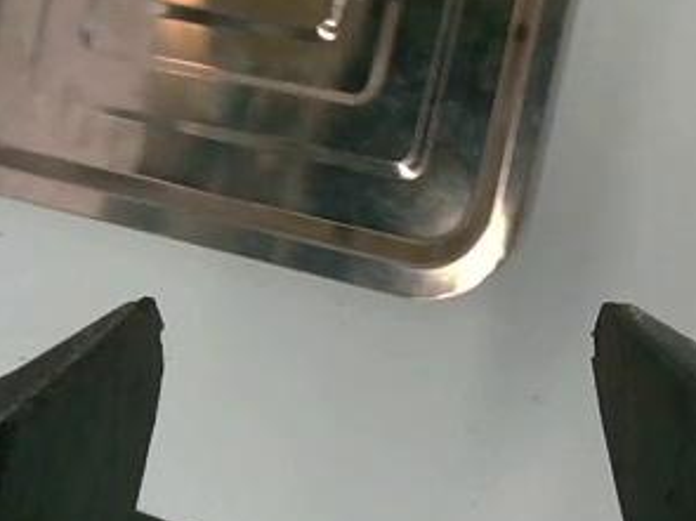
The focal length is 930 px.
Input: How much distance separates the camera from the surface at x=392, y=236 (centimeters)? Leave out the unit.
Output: 33.6
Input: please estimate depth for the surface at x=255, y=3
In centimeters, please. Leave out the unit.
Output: 35.7
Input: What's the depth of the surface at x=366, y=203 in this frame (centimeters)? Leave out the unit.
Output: 34.0
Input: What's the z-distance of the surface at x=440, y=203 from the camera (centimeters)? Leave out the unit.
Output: 33.1
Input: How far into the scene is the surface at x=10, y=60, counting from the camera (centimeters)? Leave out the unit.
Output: 39.3
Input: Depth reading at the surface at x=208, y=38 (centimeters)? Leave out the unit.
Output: 36.3
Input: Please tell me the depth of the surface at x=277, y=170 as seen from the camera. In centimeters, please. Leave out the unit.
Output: 35.3
